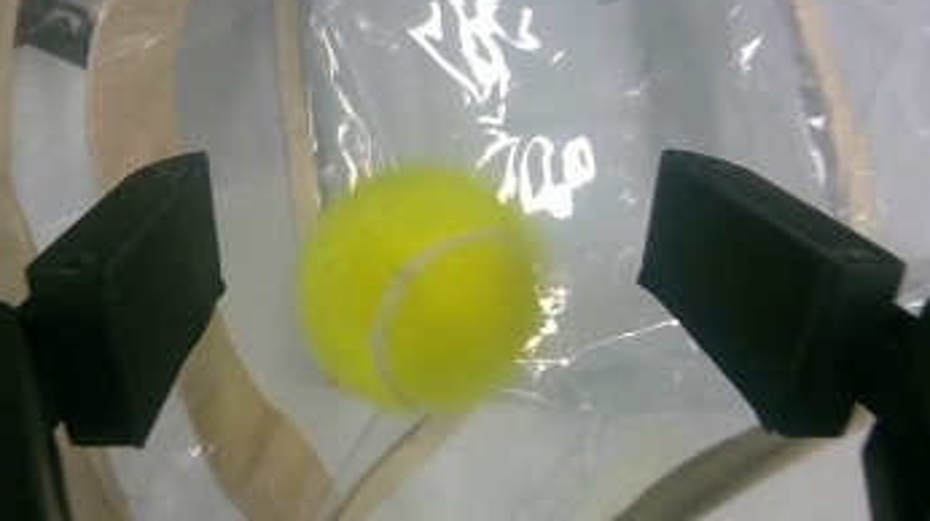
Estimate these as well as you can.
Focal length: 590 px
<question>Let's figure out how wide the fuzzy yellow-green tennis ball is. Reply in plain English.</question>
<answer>The fuzzy yellow-green tennis ball measures 4.1 inches across.</answer>
